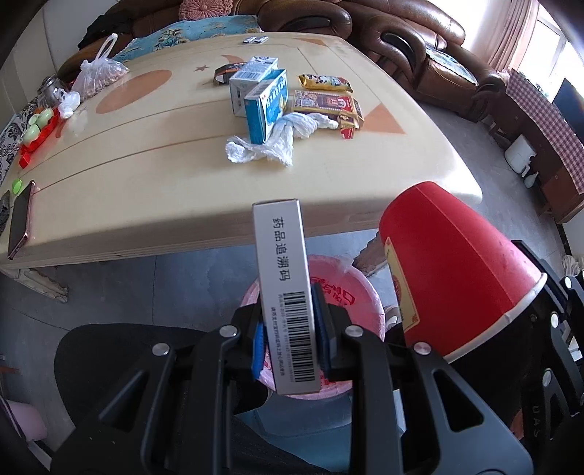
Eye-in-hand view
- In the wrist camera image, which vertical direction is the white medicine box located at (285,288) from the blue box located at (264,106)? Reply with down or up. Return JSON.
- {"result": "down"}
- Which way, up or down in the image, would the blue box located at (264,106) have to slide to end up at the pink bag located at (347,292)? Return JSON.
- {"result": "down"}
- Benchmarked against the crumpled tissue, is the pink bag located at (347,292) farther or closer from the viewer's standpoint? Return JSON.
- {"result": "farther"}
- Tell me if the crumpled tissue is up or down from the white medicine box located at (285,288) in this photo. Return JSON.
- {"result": "up"}
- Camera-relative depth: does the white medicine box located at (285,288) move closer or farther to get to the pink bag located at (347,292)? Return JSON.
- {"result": "farther"}
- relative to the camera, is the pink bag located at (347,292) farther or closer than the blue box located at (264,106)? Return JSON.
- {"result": "farther"}
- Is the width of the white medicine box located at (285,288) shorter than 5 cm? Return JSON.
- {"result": true}
